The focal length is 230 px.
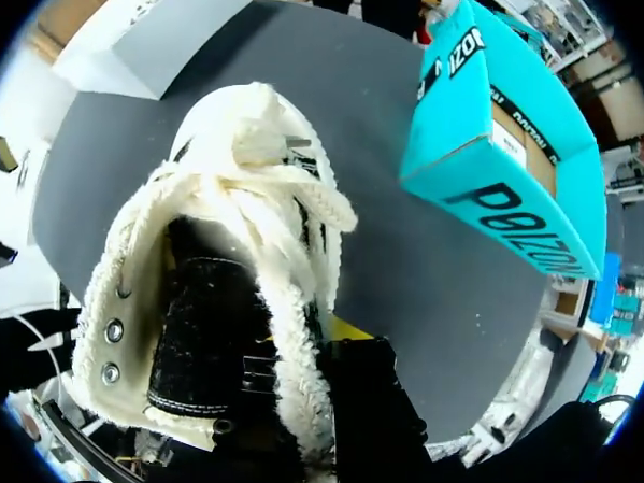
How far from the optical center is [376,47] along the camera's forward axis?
25.9 cm

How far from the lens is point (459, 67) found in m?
0.14

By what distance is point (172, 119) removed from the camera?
235mm

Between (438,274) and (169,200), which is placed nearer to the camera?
(169,200)

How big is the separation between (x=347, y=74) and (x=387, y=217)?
0.689 ft

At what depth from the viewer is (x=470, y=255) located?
0.28m

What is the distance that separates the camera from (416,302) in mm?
268

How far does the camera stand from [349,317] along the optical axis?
10.27 inches

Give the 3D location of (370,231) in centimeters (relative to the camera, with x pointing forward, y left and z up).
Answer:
(26.1, -5.7, 1.1)

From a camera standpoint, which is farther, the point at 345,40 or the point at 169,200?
the point at 345,40

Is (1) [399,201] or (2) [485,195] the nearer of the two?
(2) [485,195]

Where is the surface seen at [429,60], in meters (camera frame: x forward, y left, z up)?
(0.232, -0.163, 0.270)

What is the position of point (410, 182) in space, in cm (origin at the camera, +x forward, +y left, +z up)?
(24.1, -10.1, 6.7)

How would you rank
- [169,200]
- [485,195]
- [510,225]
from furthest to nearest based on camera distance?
[510,225] > [485,195] > [169,200]

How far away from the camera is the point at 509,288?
0.28m

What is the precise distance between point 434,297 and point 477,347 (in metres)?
0.15

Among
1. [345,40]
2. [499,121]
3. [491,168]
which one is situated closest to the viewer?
[491,168]

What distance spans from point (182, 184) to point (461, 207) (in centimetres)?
27.2

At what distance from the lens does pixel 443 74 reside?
0.18 m

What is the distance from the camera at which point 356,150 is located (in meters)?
0.26

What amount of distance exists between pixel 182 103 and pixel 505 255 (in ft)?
1.80

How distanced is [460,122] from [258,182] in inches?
6.62

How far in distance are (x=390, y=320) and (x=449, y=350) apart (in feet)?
0.41
